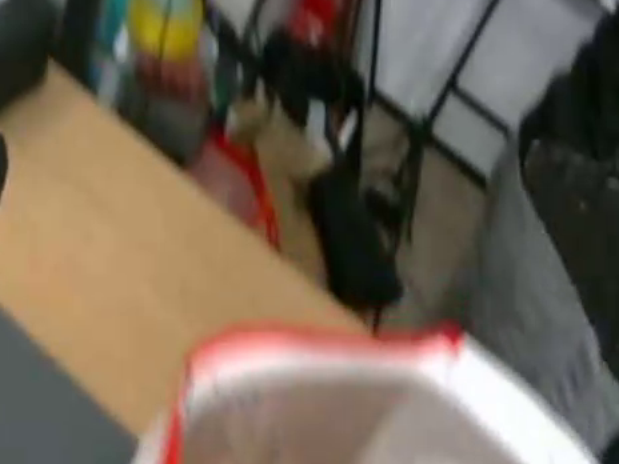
**Question:** Say whether the spot at (71, 431) is located less than 30 centimetres from the camera that shot this. Reply YES or NO.
**Answer:** NO

**Question:** Hey, which is nearer the camera, the spot at (387, 208) or the spot at (242, 254)?
**Answer:** the spot at (242, 254)

**Question:** From where this photo was taken, how far away is the spot at (520, 252)? No need to be exact.
**Answer:** around 90 centimetres

**Question:** What depth does the camera see the spot at (512, 11) at? No need to be exact.
**Answer:** around 256 centimetres

